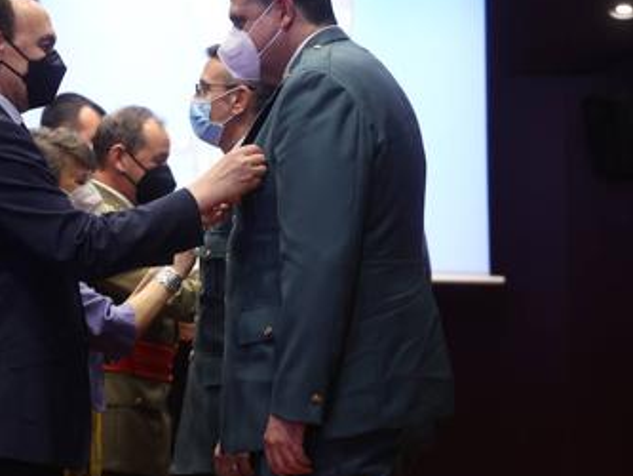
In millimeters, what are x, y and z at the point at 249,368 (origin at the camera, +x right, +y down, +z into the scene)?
(-100, 195, 2762)

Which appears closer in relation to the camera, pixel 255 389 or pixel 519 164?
pixel 255 389

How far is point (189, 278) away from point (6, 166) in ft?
4.14

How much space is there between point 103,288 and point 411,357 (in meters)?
1.16

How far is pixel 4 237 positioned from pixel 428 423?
704mm

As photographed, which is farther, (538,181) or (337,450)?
(538,181)

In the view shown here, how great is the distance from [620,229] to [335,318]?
568cm

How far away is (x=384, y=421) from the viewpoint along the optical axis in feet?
8.83

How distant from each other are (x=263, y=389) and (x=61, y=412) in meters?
0.32

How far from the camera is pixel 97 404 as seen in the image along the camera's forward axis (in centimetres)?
331

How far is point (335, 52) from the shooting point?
2797mm

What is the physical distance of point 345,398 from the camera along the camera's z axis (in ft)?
8.82

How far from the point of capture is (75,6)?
592 cm

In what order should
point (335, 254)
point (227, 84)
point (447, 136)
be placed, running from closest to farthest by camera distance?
point (335, 254)
point (227, 84)
point (447, 136)

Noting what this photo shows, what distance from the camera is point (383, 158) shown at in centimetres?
277

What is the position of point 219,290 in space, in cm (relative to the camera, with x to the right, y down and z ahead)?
(-16, 9, 314)

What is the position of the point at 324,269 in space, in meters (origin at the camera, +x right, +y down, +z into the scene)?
(0.01, 0.04, 2.65)

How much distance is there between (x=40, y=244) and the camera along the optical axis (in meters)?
2.76

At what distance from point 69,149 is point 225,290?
735mm

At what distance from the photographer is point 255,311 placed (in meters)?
2.76

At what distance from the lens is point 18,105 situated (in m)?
3.03

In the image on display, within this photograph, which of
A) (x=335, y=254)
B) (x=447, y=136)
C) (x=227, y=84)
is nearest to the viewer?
(x=335, y=254)

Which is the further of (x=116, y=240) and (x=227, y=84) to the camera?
(x=227, y=84)
